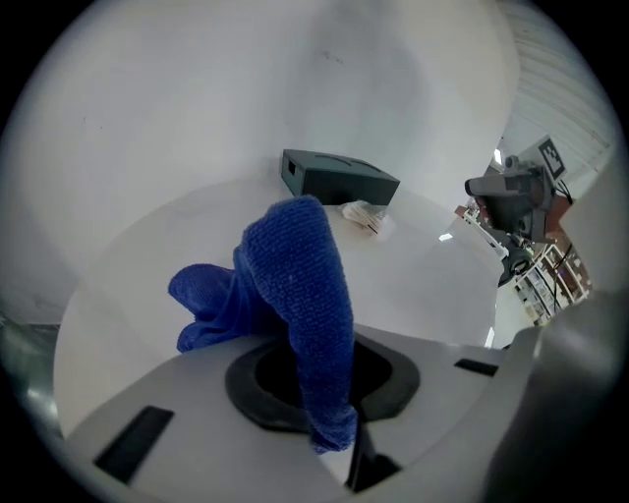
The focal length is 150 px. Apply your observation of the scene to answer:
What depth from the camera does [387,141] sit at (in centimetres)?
40.5

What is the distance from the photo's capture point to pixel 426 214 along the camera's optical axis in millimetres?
398

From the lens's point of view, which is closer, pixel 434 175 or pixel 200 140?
pixel 200 140

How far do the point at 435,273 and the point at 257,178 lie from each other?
1.375ft

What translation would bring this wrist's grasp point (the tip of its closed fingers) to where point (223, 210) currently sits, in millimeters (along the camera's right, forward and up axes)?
(-157, 105, 116)

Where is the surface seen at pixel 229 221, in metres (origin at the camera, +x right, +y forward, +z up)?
(-0.127, 0.199, 0.041)

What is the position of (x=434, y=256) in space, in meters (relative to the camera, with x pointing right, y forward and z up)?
(0.233, 0.244, -0.016)

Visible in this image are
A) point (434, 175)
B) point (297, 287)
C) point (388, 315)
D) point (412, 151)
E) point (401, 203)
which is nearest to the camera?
point (297, 287)

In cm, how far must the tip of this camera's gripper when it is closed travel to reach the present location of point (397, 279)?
12.9

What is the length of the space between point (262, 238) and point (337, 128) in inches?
16.63

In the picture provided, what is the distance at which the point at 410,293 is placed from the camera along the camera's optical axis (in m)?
0.17

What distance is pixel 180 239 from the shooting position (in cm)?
15.8

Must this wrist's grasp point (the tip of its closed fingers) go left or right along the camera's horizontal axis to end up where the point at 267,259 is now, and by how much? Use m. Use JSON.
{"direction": "left", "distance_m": 0.028}

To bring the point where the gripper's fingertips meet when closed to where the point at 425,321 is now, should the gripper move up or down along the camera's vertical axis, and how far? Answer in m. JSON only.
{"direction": "down", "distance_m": 0.035}

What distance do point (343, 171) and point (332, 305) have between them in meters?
0.25

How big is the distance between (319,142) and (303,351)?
43.3 cm

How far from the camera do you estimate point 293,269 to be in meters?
0.06

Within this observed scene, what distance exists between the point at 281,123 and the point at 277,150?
66mm

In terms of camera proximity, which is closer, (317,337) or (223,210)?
(317,337)

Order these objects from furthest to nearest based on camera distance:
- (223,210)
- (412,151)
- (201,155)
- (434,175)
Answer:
(434,175), (412,151), (201,155), (223,210)

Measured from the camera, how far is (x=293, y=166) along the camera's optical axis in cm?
25.8

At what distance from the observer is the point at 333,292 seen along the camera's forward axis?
0.06 meters

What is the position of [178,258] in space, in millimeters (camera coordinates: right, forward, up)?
(-163, 139, -12)

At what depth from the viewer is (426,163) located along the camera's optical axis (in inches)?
21.19

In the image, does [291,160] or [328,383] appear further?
[291,160]

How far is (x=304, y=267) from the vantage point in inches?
2.36

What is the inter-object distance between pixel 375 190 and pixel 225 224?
29.4 cm
